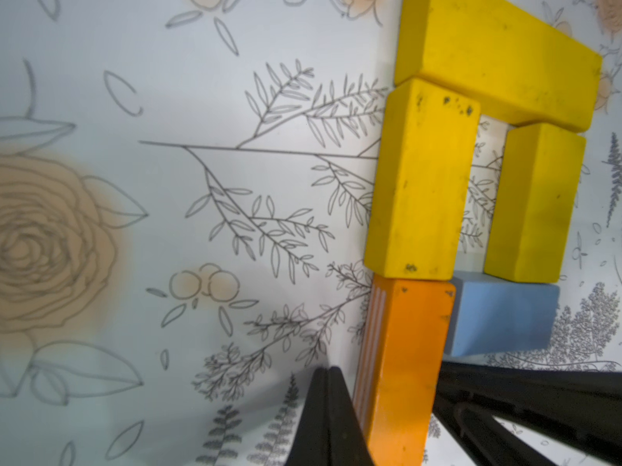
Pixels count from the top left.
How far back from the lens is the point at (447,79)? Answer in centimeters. 8.0 cm
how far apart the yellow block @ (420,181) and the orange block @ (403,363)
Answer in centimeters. 5.8 cm
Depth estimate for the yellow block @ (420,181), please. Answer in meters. 0.082 m
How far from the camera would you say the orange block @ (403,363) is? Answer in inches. 3.5 in
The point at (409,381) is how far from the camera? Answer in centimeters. 9.0 cm
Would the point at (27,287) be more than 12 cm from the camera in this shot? no
